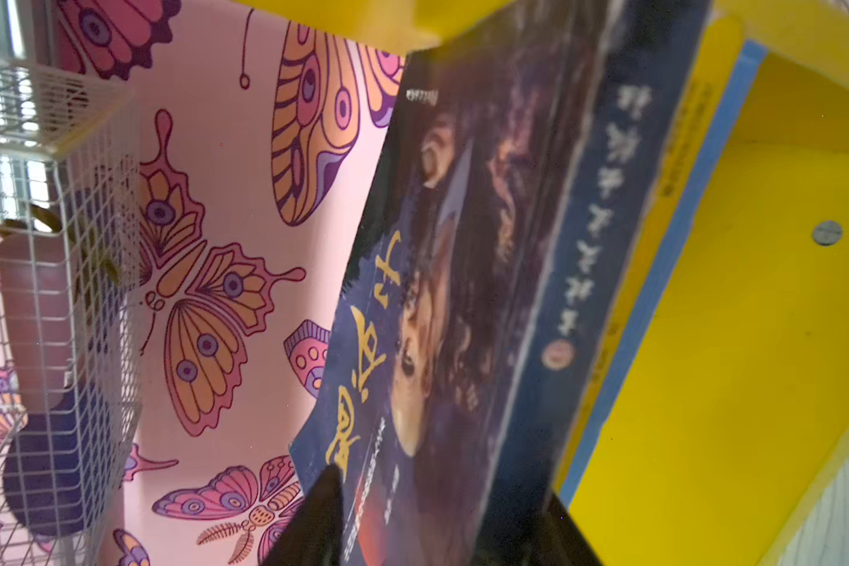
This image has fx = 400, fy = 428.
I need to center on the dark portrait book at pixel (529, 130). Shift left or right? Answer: Right
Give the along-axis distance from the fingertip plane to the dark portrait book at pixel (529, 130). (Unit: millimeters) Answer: 11 mm
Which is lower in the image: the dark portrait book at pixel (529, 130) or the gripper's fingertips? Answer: The gripper's fingertips
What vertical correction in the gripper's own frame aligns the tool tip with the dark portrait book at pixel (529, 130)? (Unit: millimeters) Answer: Up by 75 mm
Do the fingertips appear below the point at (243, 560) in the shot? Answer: No
